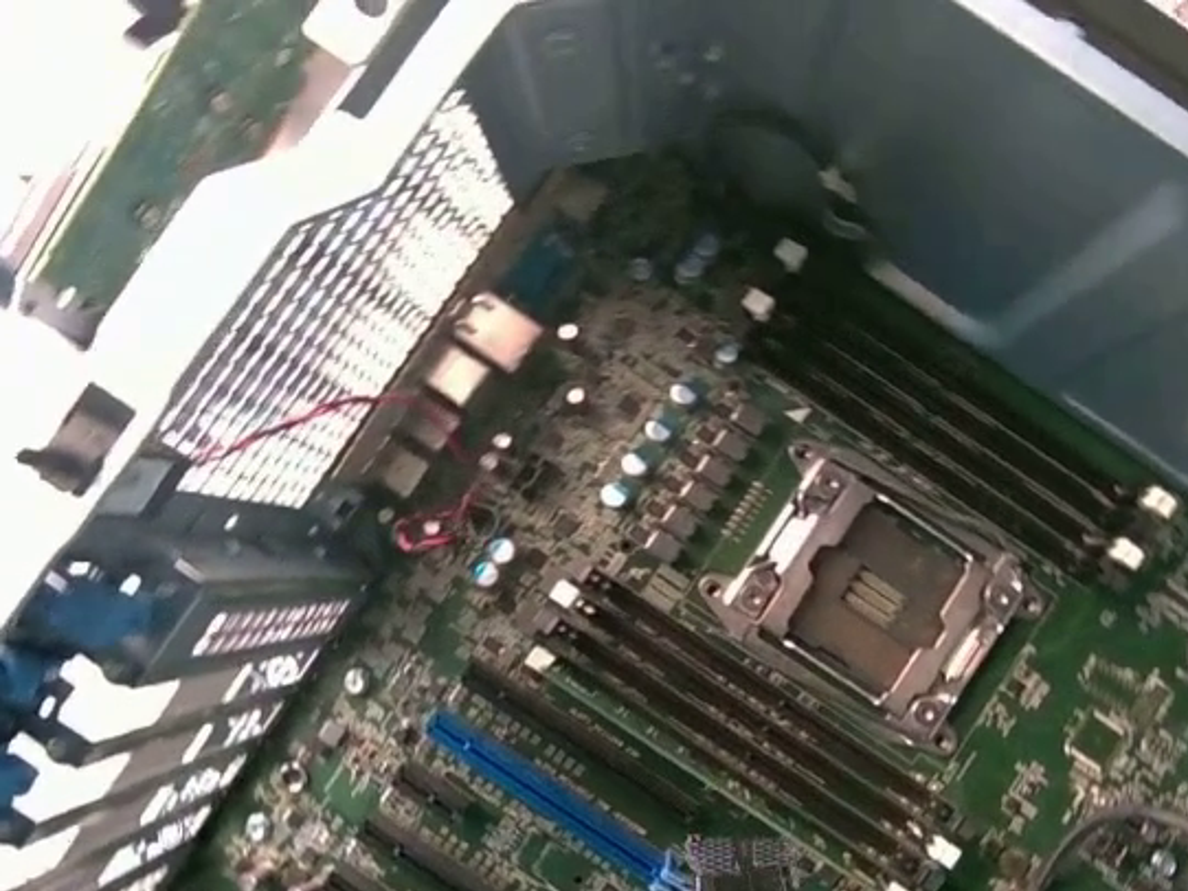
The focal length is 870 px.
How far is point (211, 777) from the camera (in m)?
0.26
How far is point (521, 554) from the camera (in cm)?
29.5
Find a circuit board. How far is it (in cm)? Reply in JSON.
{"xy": [558, 703], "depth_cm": 29.2}
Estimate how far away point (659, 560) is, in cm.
29.6
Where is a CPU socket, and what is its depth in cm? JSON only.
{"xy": [890, 598], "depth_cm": 29.6}
